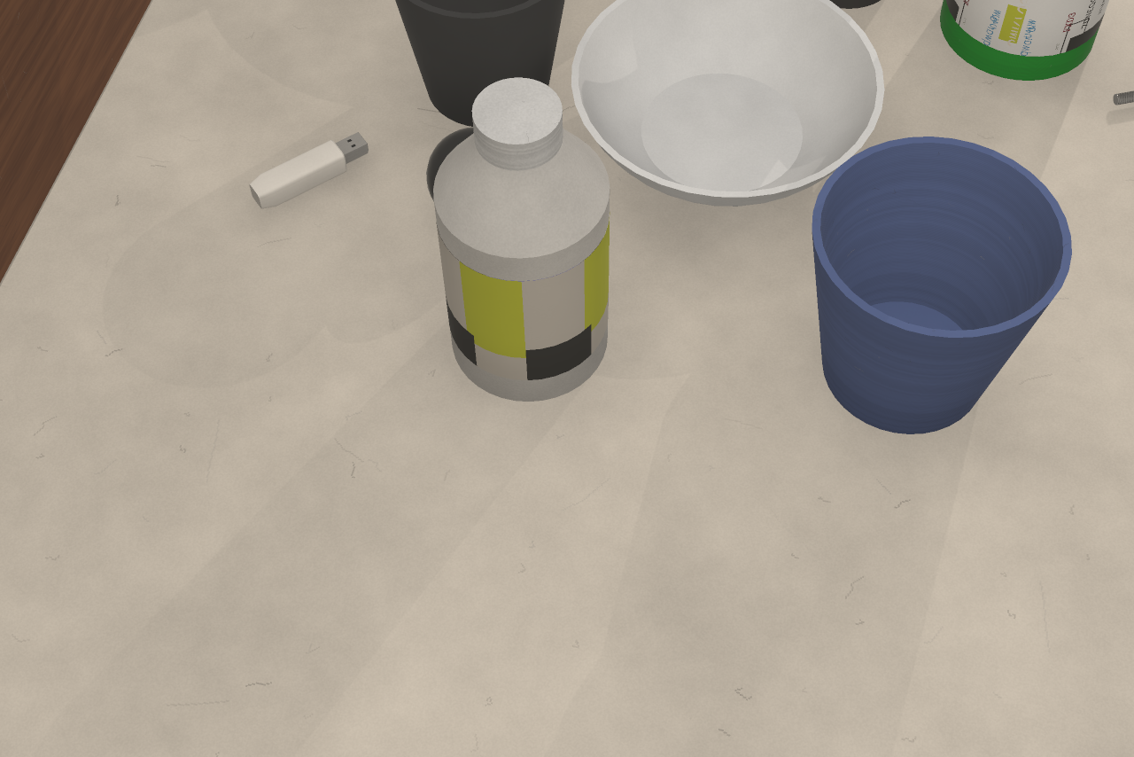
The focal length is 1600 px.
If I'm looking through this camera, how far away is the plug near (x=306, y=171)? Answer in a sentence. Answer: I'd say 67.4 cm.
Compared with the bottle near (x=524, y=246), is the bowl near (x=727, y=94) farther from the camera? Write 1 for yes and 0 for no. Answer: 1
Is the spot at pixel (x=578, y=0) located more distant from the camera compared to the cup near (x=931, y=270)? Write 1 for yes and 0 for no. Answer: 1
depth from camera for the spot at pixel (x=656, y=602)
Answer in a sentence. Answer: It's about 57.4 cm away.
